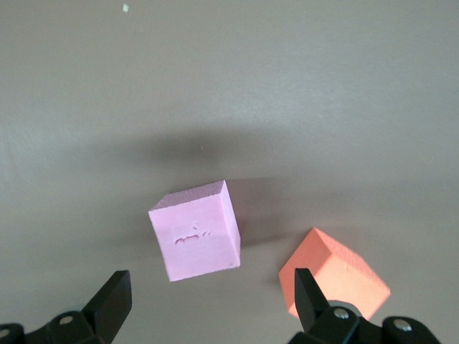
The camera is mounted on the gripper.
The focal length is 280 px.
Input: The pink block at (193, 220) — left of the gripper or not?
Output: yep
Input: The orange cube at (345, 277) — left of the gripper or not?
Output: nope
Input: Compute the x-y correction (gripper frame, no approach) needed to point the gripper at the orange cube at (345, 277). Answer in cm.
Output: 10.2 cm right / 3.0 cm down
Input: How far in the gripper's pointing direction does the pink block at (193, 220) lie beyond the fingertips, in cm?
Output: 5.8 cm
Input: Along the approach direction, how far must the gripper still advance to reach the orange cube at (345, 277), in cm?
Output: 5.1 cm
